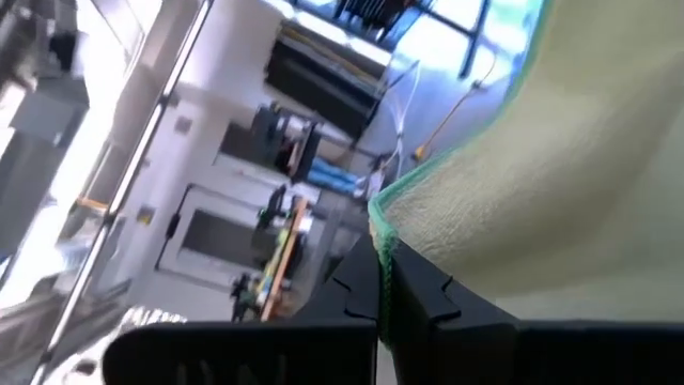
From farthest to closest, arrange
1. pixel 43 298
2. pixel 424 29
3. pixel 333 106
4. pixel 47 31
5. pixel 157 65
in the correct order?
pixel 333 106
pixel 424 29
pixel 157 65
pixel 43 298
pixel 47 31

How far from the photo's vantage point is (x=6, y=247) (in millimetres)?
2425

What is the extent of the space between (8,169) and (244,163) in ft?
5.845

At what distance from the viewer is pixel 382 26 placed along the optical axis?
2.507m

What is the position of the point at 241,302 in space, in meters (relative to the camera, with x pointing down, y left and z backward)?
(0.939, 0.924, -3.060)

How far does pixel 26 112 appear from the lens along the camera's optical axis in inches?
93.27

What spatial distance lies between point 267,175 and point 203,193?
659 mm

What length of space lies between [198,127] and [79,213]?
131.2cm

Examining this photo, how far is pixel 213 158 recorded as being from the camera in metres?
3.537

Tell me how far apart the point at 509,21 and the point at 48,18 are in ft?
10.535

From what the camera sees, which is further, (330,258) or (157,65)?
(157,65)

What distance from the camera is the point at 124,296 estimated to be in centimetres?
329.4

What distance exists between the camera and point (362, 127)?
188.52 inches

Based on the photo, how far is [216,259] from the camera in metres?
3.449

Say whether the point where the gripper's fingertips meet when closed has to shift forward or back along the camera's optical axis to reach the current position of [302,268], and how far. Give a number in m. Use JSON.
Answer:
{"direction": "forward", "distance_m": 3.098}

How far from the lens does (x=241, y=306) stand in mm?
3074

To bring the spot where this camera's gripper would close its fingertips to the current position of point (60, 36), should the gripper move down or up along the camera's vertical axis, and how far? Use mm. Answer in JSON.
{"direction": "up", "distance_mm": 1152}

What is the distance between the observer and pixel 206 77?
3.753 meters

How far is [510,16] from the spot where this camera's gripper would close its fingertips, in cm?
300.0

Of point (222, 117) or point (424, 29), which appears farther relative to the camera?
point (424, 29)

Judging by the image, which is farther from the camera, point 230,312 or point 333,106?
point 333,106

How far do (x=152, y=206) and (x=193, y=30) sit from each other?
1.878 m

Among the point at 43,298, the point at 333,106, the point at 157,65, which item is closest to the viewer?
the point at 43,298

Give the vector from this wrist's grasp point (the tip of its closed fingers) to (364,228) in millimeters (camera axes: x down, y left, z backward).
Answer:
(302, -187, -3352)

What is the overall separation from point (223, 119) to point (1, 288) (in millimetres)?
2248

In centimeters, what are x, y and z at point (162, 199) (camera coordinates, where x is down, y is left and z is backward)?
(3.3, 180.2, -340.5)

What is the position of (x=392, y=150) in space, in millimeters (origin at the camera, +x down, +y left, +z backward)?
(-496, -514, -3751)
